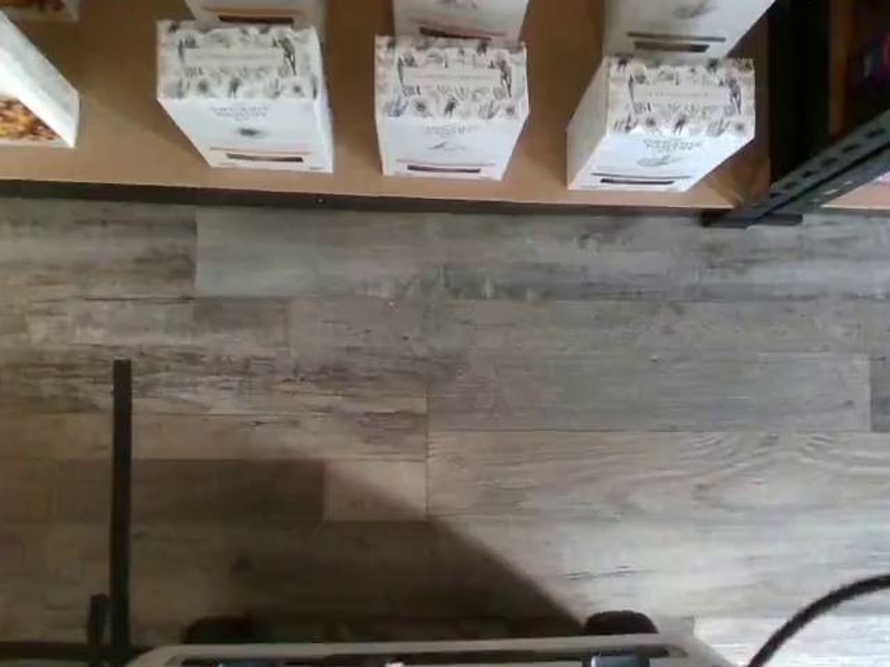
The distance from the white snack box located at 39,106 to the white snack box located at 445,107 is 14 inches.
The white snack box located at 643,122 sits 26 inches from the camera.
